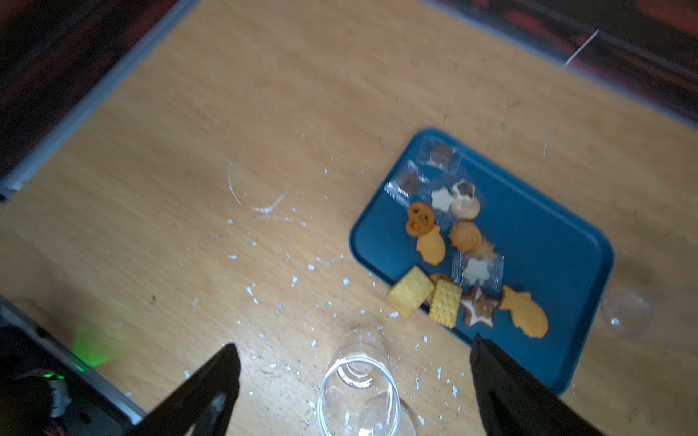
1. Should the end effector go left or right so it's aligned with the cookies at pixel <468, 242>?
Right.
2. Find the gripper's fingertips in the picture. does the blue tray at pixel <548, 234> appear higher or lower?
Higher.
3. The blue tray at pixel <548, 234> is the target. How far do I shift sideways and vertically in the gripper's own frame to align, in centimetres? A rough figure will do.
26 cm to the right; 8 cm down.
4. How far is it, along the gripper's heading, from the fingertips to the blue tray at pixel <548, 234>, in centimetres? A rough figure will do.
Around 23 cm.
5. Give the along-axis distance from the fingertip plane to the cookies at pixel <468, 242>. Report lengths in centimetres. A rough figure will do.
Around 21 cm.
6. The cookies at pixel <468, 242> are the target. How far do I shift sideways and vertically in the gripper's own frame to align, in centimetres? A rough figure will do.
15 cm to the right; 8 cm down.
